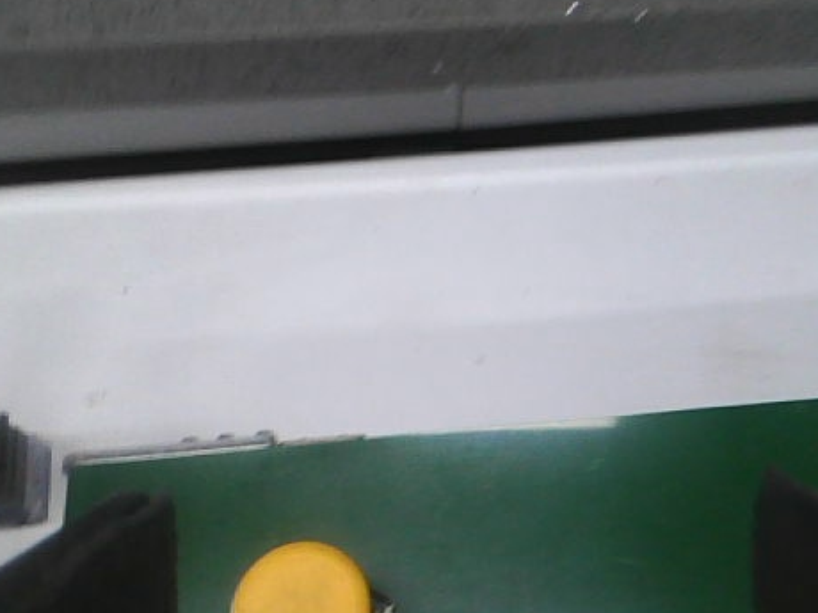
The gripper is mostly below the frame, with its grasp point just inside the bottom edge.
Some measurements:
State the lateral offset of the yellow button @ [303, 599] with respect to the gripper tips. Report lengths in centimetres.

4.2 cm left

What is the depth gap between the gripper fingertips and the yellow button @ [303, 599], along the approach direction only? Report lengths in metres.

approximately 0.105 m

